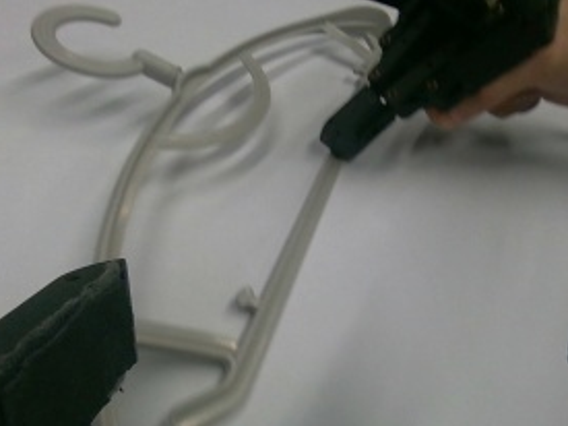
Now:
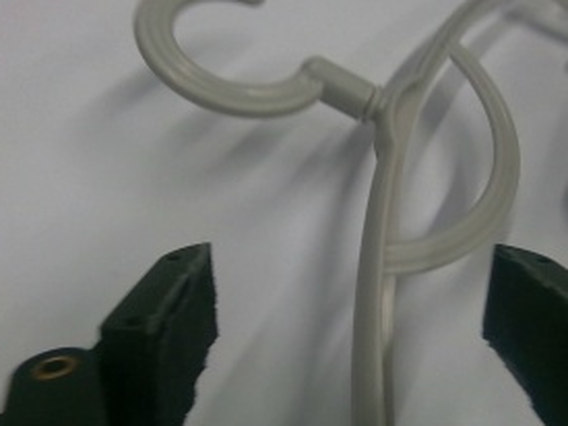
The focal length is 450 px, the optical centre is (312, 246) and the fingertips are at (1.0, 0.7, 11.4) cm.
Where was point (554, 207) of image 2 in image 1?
[301, 147]
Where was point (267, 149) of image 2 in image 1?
[120, 110]
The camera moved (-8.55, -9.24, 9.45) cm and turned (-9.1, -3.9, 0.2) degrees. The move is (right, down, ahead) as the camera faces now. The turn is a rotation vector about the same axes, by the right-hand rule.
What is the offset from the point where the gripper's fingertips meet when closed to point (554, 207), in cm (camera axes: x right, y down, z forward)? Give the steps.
Match in image 1: (301, 147)
Lens distortion: small
With the camera's turn undone = (301, 147) rotated by (9.1, 3.9, -0.2) degrees = (331, 69)
Shift in x = 331 - 554 = -223 px
Pixels from centre = 331 - 312 = 19 px
Depth = (focal length * move right - pixels from centre * move ahead) / shift = (450 * (-8.55) - 19 * 9.45) / (-223) = (-3847.5 - 179.55) / (-223) = -4027.05 / (-223) = 18.1 cm
Right of the camera = (x - centre x) * depth / focal length = (554 - 312) * 18.1 / 450 = 9.7 cm
Down from the camera = (y - centre y) * depth / focal length = (207 - 246) * 18.1 / 450 = -1.6 cm
From the fingertips = (right, down, depth) - fingertips = (9.7, -1.6, 18.1) - (1.0, 0.7, 11.4) = (8.7, -2.3, 6.7) cm
Would the fingertips close on that exact spot? no
